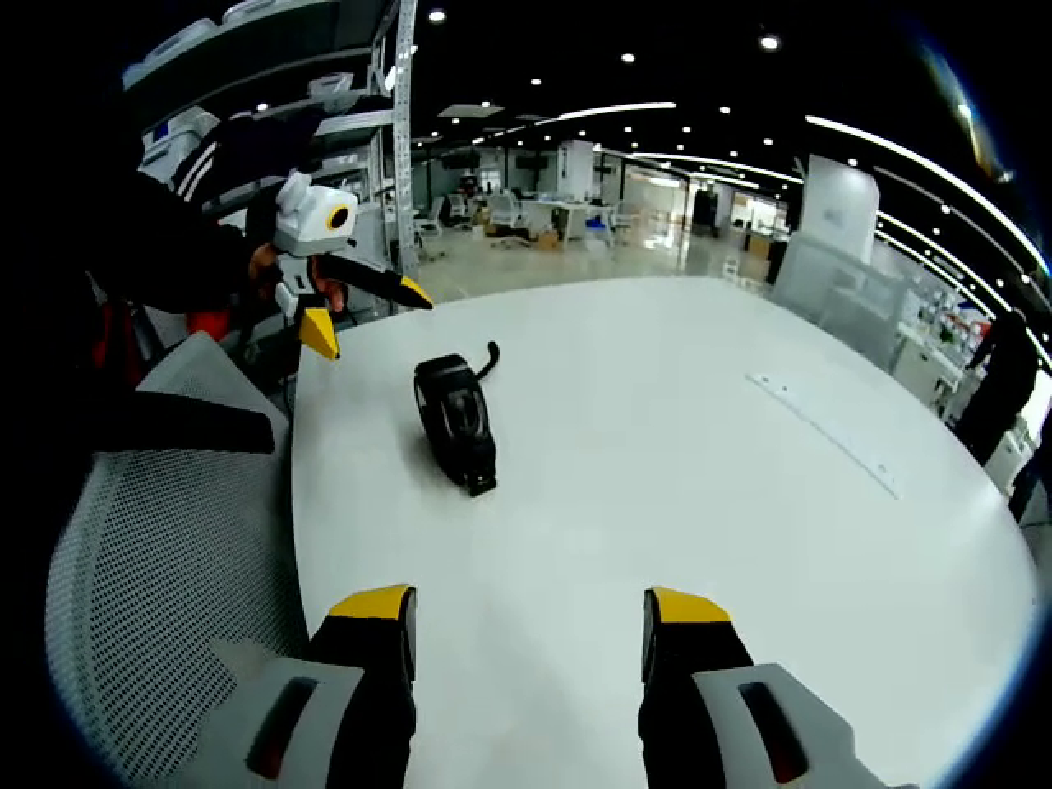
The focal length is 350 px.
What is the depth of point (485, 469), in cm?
27.6
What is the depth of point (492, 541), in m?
0.24
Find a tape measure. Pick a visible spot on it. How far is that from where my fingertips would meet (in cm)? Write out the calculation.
Where the fingertips would meet: pixel (540, 576), depth ~ 12.5 cm
Tape measure: pixel (456, 419), depth ~ 27.0 cm
Forward = object depth - fingertip depth = 27.0 - 12.5 = 14.5 cm
Right of the fingertips ~ -6.2 cm
Down from the fingertips ~ -6.0 cm
Distance = sqrt(forward**2 + right**2 + down**2) = sqrt(14.5**2 + (-6.2)**2 + (-6.0)**2) = 16.9 cm
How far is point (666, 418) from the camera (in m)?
0.34
